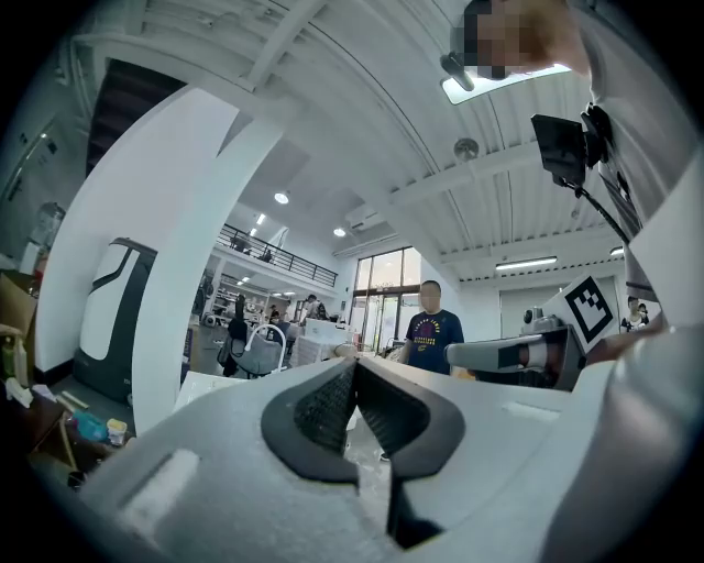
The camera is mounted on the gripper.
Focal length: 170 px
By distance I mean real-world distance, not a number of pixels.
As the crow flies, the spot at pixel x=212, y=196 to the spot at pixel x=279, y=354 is 144 cm.
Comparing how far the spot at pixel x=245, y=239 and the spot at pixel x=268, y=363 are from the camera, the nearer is the spot at pixel x=268, y=363.
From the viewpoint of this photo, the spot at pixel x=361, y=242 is 710 cm away.
